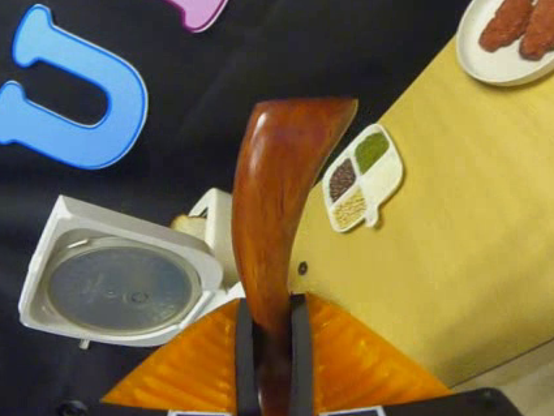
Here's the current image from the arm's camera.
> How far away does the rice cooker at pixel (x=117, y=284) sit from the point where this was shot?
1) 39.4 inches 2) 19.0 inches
2
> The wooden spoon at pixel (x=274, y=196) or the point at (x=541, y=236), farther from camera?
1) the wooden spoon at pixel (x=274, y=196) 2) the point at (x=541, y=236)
2
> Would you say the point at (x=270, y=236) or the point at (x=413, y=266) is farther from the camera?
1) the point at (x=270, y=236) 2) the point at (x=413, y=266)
2
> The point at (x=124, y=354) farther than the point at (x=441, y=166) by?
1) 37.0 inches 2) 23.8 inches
2
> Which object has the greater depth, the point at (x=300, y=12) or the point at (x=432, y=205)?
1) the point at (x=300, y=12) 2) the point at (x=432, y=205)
1
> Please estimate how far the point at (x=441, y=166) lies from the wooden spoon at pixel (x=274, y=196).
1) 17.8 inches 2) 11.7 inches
1
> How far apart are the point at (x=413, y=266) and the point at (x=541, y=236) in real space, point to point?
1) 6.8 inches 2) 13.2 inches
1
